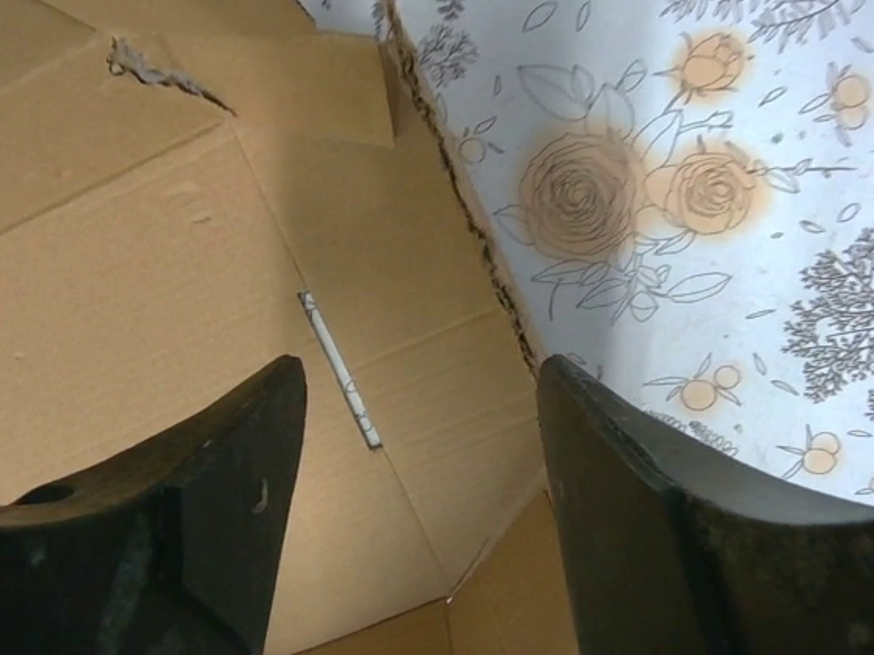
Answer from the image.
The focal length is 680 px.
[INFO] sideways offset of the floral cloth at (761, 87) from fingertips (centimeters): right by 10.6
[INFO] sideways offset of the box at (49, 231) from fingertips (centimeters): left by 12.5
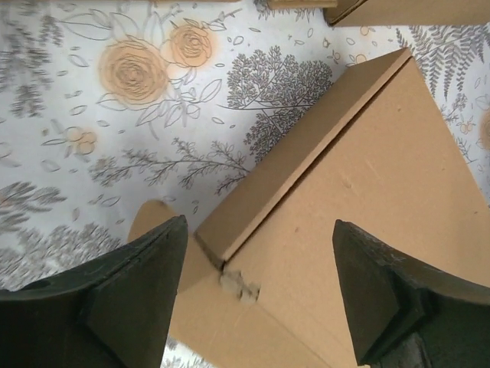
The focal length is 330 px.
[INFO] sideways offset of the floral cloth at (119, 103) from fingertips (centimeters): left by 8.6
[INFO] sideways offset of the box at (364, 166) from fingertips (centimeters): right by 6.6
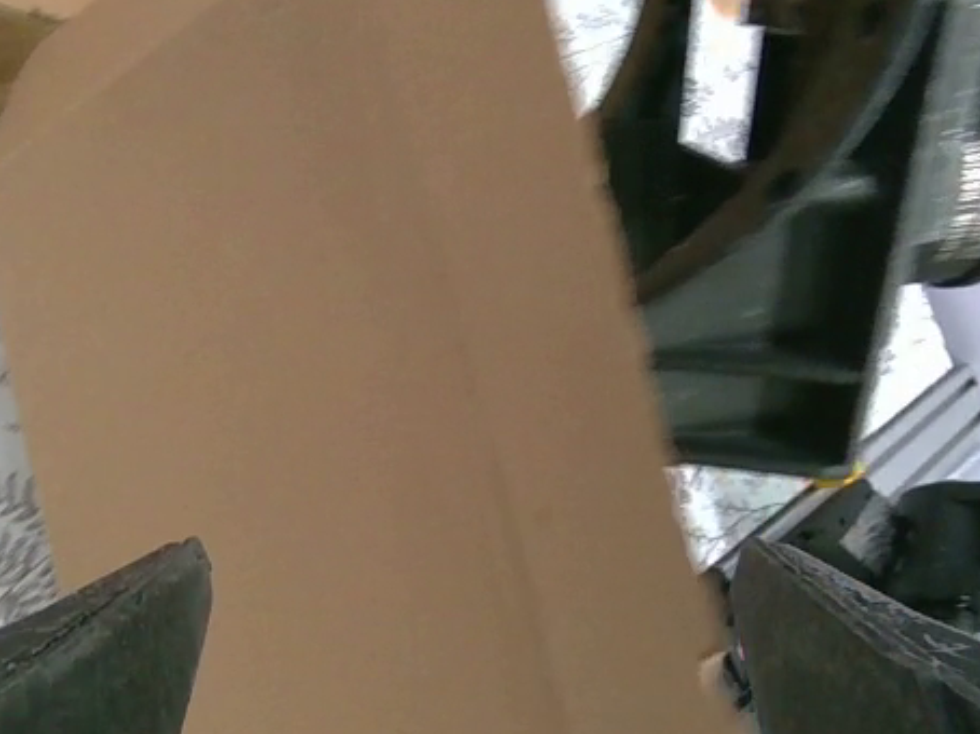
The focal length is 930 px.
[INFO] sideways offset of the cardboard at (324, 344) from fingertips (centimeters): left by 3.5
